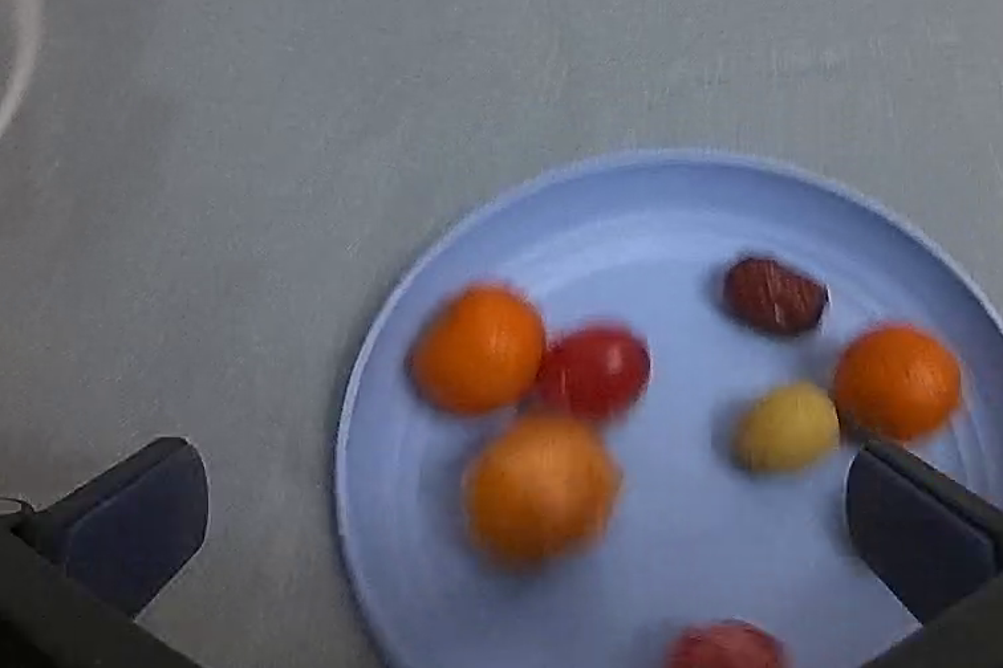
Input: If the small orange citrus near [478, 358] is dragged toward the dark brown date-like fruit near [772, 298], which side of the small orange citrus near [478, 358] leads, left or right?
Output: right
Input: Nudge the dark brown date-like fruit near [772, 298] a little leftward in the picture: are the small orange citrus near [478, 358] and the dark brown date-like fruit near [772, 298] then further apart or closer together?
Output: closer together
